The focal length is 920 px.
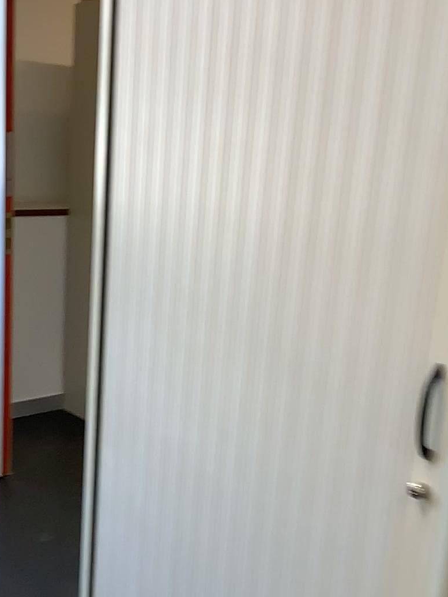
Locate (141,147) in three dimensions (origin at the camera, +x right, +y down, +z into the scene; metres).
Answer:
(-0.17, -0.31, 1.95)

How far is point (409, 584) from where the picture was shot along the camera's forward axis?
4.80 ft

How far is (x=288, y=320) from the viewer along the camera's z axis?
1.64 metres

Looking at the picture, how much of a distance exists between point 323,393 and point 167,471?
1.67ft

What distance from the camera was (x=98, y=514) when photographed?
7.16 feet

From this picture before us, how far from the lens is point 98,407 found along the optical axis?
2.16 metres

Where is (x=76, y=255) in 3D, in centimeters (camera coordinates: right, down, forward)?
(-71, -21, 445)

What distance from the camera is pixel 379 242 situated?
1.48 meters

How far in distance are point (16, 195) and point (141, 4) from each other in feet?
8.61

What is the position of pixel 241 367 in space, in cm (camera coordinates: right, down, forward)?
(3, 13, 174)

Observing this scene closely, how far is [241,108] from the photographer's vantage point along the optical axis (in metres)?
1.69

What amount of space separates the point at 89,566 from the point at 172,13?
4.29 feet

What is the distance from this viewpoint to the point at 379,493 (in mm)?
1513

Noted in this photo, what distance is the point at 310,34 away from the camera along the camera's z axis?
5.09ft

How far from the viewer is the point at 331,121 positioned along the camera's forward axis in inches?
60.2
